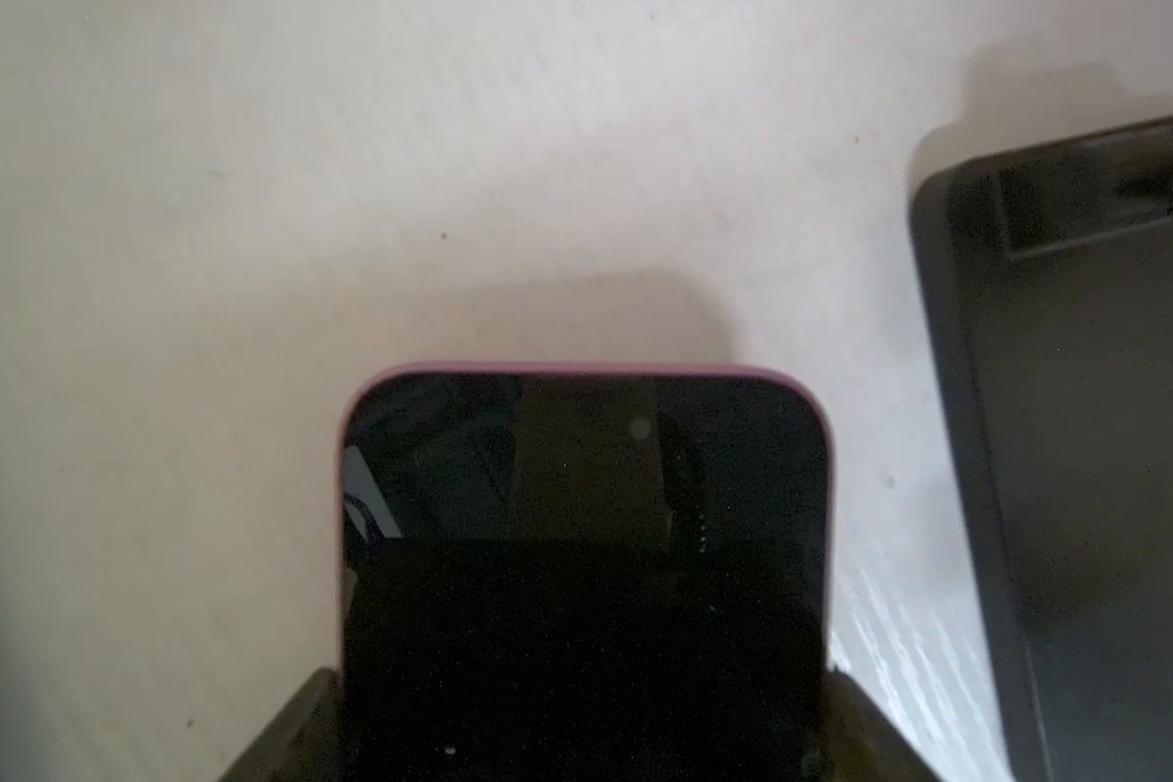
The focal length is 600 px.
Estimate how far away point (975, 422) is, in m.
0.104
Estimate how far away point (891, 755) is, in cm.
7.5
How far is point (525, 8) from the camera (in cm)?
9.7
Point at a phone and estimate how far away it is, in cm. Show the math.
Pixel: (589, 519)
Edges: (343, 635), (825, 636)
Apparent span = sqrt((825 - 343)**2 + (636 - 635)**2) = 482 px
Physical span ~ 6.9 cm
Depth = focal length * physical span / apparent span = 600 * 6.9 / 482 = 8.6 cm
